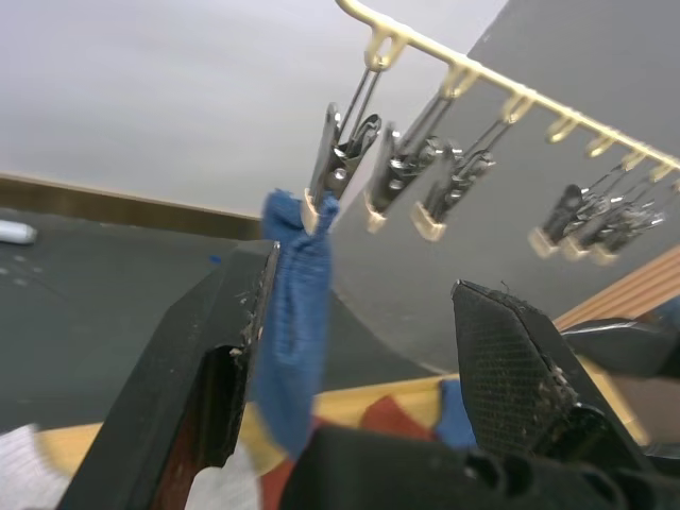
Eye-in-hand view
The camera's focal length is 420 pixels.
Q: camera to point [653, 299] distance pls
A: Judging by eye, point [653, 299] is 51.4 centimetres from the camera.
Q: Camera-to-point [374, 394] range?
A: The range from the camera to point [374, 394] is 38.3 centimetres.
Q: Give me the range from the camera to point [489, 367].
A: The z-distance from the camera to point [489, 367] is 8.2 centimetres.
